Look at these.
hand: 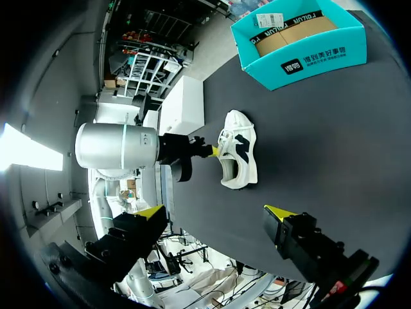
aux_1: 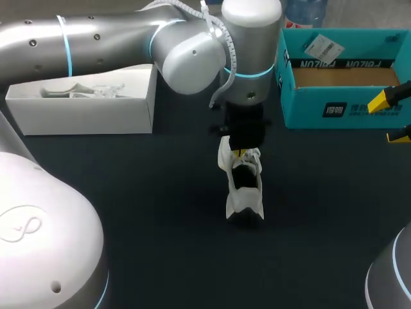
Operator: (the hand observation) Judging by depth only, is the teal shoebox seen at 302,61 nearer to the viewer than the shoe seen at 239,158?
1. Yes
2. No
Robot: 1
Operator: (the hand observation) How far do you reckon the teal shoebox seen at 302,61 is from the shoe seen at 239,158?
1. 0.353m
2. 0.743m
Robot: 1
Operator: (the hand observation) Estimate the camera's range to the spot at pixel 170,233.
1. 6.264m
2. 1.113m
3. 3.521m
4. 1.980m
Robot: 4
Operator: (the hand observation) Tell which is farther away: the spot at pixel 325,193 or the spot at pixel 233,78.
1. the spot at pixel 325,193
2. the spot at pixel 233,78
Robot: 2
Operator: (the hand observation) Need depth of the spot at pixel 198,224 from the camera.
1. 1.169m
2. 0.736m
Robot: 2
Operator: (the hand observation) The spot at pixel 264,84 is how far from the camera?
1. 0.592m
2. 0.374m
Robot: 2
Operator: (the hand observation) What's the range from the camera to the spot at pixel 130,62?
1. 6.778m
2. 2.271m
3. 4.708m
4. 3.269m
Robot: 2
